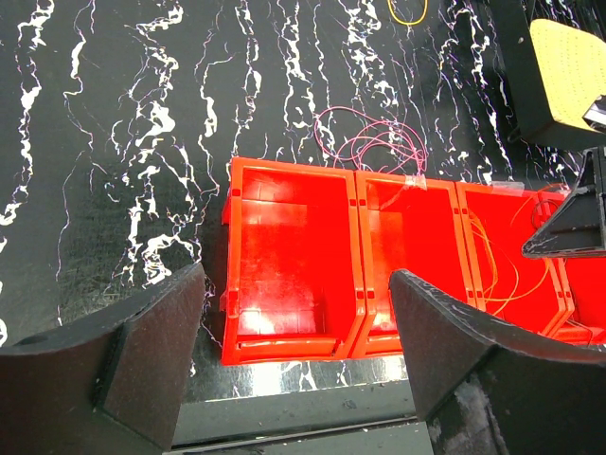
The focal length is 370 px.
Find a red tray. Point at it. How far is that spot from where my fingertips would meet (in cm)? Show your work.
Where the fingertips would meet: pixel (299, 279), depth ~ 14.9 cm
Red tray: pixel (294, 303), depth ~ 38.9 cm
Ahead = object depth - fingertip depth = 38.9 - 14.9 = 24.0 cm
Right of the fingertips ~ -0.9 cm
Down from the fingertips ~ 5.7 cm
Straight-line distance = sqrt(ahead**2 + right**2 + down**2) = sqrt(24.0**2 + (-0.9)**2 + 5.7**2) = 24.7 cm
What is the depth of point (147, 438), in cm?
9.4
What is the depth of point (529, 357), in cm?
6.4
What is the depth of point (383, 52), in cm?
53.9
